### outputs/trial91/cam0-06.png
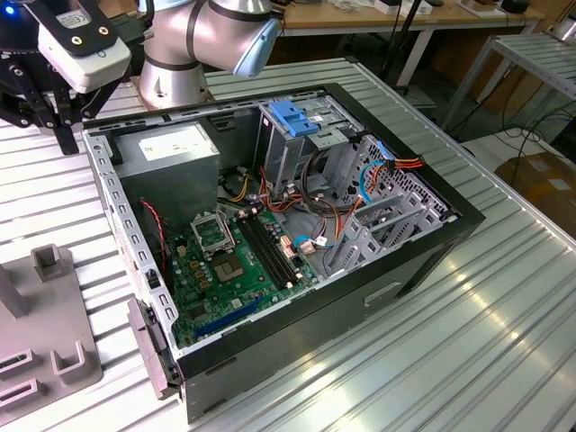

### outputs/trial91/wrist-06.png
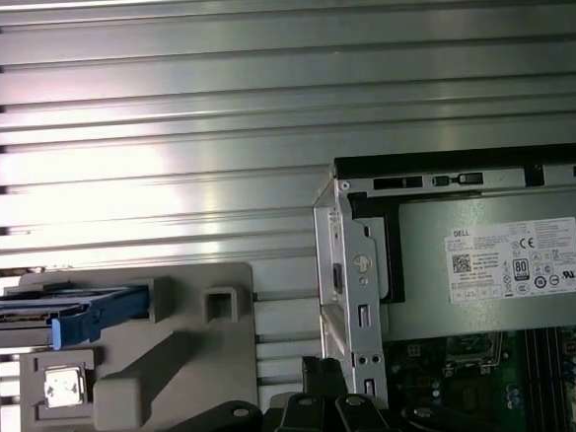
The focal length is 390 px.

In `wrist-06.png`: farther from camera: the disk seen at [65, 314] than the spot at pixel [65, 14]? No.
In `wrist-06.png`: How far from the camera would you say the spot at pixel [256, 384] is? 360 mm.
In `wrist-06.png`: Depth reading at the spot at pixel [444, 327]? 213 mm.
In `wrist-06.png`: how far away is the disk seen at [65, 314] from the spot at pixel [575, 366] 416 mm.
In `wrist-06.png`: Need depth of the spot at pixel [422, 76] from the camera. 389 mm.
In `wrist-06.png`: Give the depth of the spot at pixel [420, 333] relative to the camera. 213 mm.
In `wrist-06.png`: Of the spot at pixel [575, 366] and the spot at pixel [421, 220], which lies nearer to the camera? The spot at pixel [421, 220].
